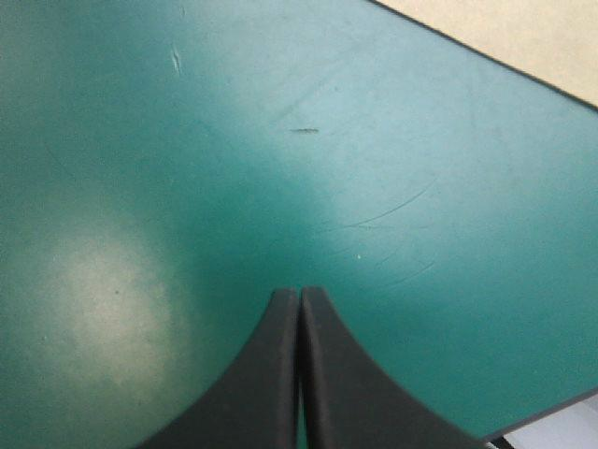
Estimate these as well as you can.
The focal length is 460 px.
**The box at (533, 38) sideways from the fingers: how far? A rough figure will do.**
8 centimeters to the right

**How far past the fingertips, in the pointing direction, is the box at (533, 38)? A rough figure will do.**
about 6 centimeters

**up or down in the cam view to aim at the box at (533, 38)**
up

